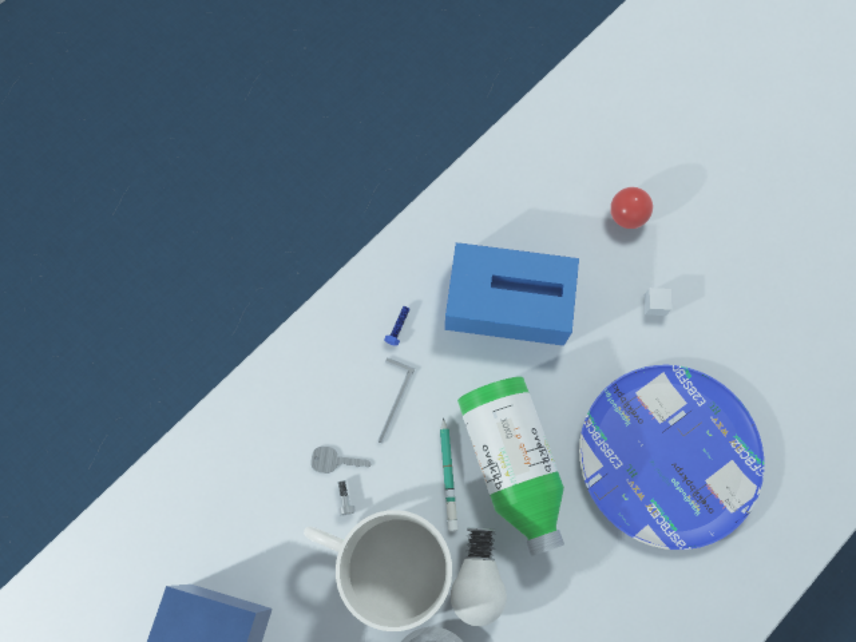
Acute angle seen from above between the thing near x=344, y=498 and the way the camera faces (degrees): 11°
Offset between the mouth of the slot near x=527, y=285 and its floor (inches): 0.5 inches
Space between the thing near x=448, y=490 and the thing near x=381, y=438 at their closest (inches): 1.6 inches
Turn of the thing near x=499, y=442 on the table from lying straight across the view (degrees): 72°
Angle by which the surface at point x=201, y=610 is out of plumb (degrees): 90°
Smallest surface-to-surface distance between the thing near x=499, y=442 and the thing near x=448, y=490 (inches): 0.8 inches
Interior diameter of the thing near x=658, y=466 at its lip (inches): 6.3 inches
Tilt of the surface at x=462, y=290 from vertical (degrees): 90°
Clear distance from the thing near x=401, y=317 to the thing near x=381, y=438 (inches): 0.5 inches
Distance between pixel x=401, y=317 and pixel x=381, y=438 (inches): 4.4 inches
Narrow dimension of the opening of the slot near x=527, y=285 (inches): 0.5 inches
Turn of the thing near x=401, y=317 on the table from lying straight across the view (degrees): 67°
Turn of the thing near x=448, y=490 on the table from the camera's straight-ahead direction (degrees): 4°
